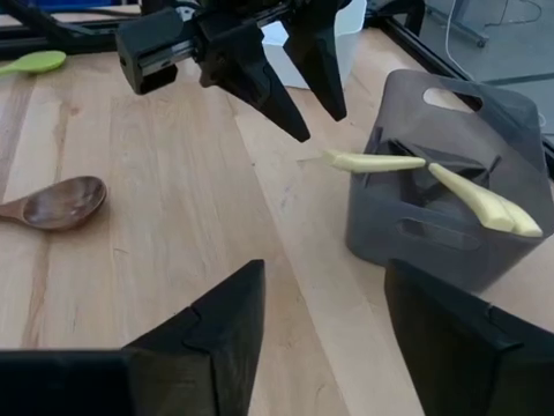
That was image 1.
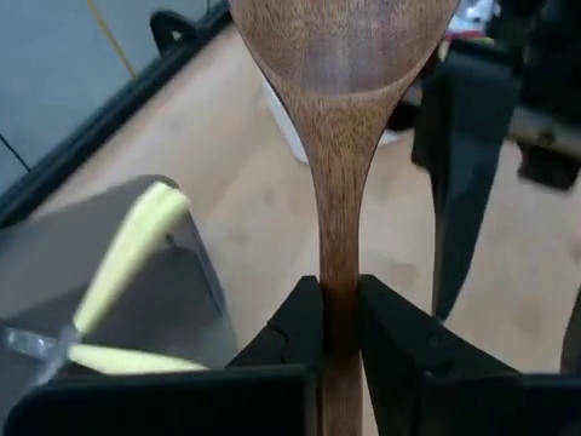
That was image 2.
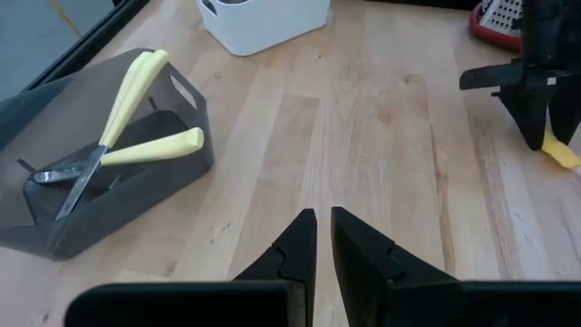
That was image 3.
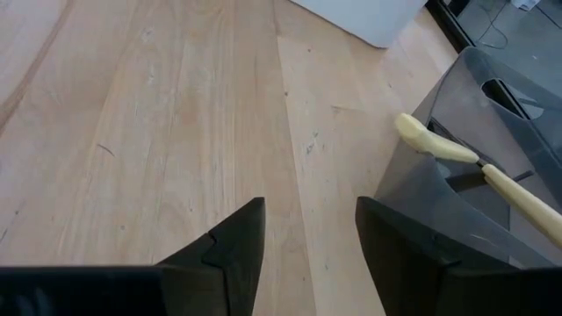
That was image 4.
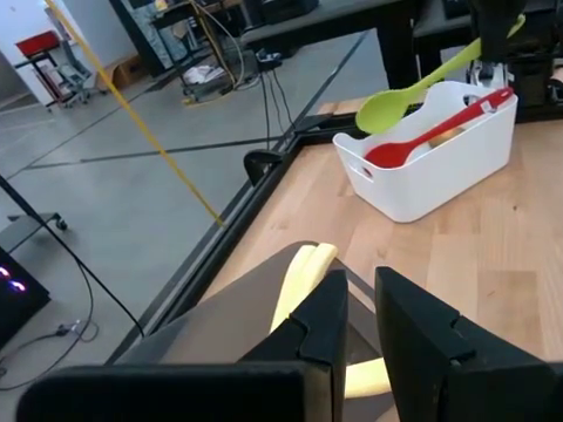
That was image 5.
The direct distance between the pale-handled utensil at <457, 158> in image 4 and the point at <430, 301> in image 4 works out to 17 centimeters.
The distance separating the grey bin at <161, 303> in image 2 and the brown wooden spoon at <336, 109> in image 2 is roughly 26 centimeters.
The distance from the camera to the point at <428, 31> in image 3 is 48 centimeters.
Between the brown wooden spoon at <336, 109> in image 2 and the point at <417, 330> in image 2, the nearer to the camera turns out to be the point at <417, 330> in image 2.
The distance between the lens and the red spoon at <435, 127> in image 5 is 47 centimeters.
